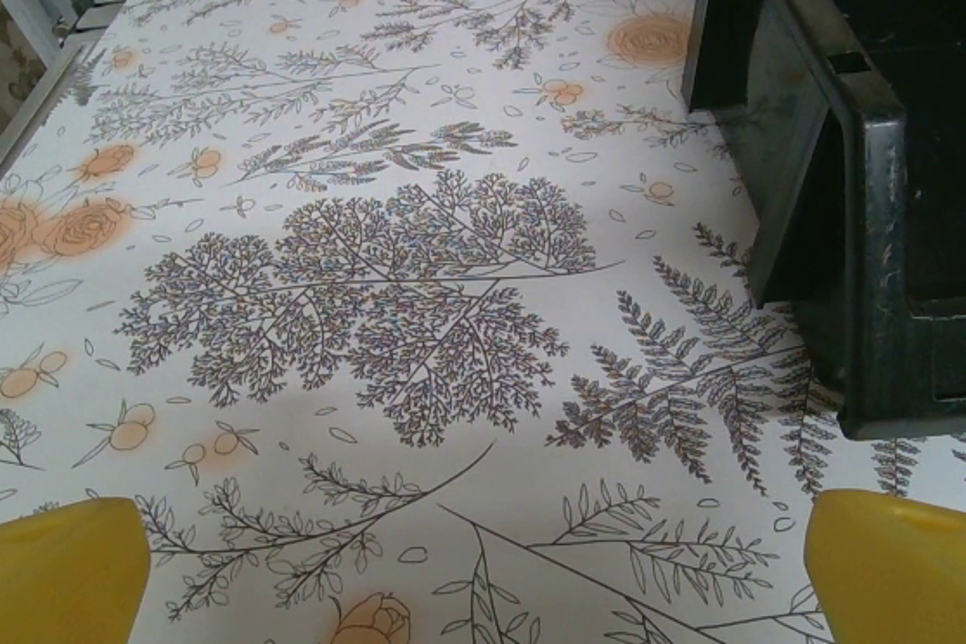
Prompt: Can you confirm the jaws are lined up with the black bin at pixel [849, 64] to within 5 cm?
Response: no

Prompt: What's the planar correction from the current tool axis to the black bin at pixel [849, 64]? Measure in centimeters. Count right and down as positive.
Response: 7.7, -5.1

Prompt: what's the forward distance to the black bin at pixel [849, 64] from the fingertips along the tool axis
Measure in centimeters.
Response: 7.3

